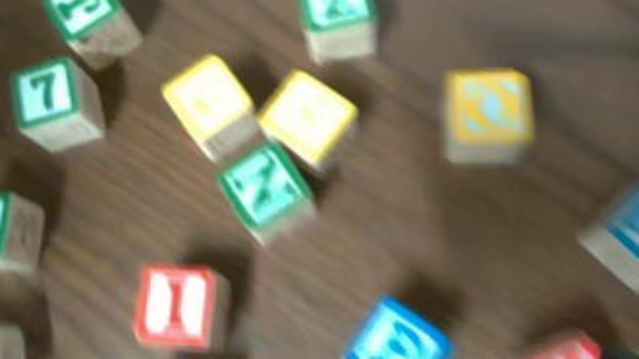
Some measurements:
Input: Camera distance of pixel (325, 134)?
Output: 260 millimetres.
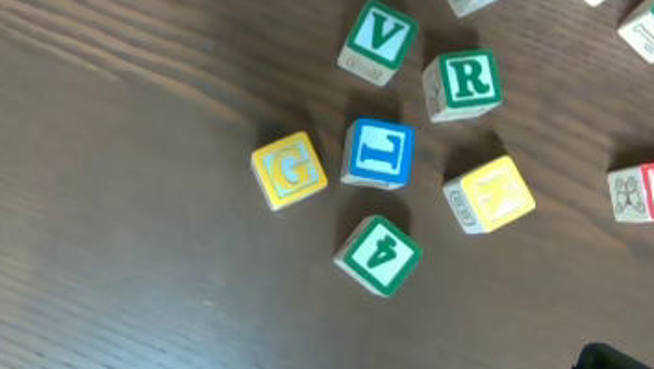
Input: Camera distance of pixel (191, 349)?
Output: 315 millimetres.
